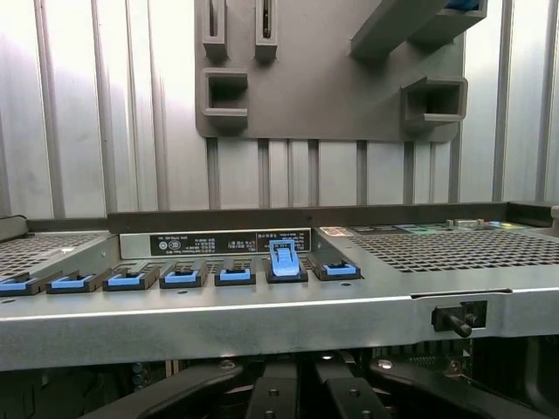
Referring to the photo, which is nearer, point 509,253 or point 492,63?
point 509,253

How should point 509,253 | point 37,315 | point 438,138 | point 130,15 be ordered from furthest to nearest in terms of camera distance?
1. point 438,138
2. point 130,15
3. point 509,253
4. point 37,315

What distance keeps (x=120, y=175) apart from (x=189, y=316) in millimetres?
192

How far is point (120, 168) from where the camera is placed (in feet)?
0.861

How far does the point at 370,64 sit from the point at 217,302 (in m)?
0.231

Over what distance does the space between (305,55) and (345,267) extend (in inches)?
7.44

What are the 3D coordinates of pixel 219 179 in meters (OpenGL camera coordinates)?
(-0.046, 0.027, -0.270)

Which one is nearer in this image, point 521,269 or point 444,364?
point 521,269

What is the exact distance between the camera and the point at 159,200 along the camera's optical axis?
267mm

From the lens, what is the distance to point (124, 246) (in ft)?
0.831

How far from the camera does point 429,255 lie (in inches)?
6.64

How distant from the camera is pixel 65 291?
0.123 meters

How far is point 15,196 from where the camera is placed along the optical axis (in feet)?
0.845

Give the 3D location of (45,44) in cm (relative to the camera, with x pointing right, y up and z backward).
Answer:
(-17.0, 12.4, -24.9)

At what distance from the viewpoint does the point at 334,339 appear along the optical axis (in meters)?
0.112

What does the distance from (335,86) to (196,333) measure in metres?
0.220

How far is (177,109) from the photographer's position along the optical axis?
26.1 cm

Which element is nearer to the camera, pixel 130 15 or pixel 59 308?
pixel 59 308

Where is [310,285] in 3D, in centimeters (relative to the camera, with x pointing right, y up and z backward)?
(1.2, -2.6, -12.7)

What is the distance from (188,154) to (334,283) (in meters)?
0.179

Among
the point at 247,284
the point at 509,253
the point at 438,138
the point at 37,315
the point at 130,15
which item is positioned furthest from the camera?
the point at 438,138

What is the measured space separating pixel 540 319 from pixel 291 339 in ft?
0.285

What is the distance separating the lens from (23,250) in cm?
19.8
